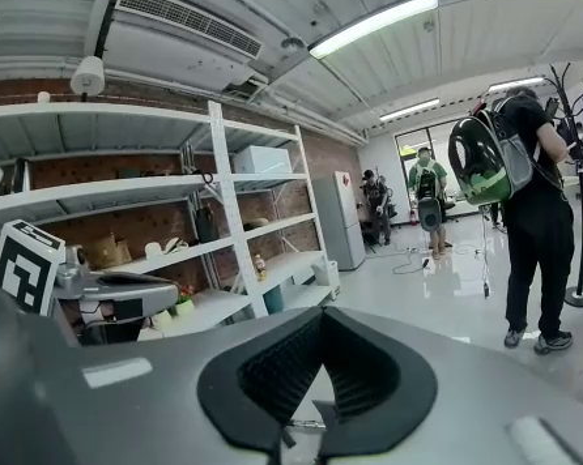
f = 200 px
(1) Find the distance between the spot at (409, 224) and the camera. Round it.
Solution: ~467 centimeters
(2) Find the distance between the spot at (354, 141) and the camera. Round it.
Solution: ~454 centimeters
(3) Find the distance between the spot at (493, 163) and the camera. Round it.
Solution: ~49 centimeters
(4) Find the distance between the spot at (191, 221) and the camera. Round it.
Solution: ~171 centimeters
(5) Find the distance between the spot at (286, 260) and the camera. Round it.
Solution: ~206 centimeters
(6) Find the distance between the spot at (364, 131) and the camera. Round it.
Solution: ~478 centimeters
